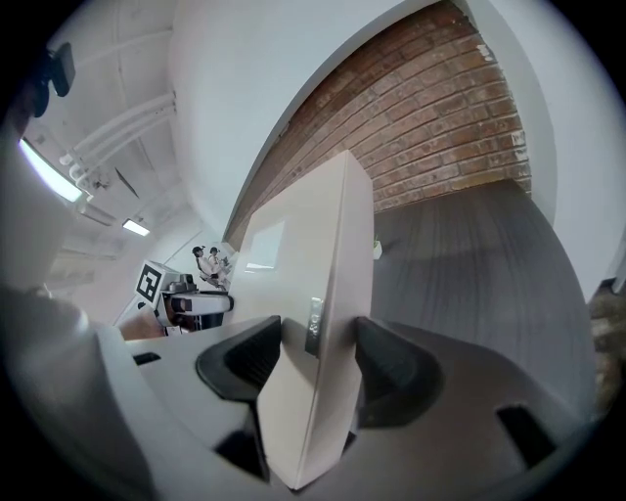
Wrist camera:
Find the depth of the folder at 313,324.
0.087 m
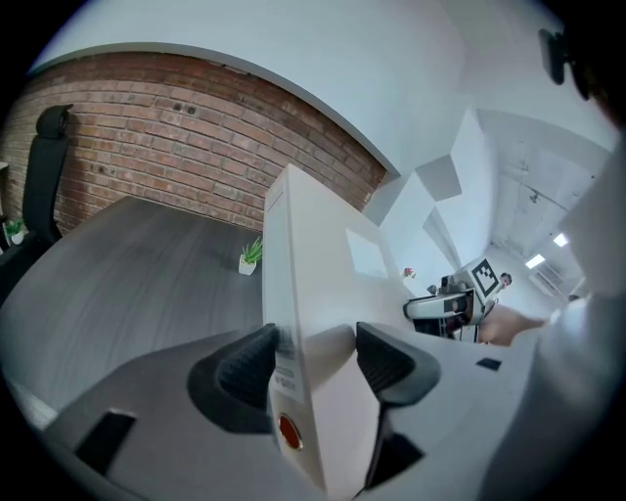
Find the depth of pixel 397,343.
0.054 m
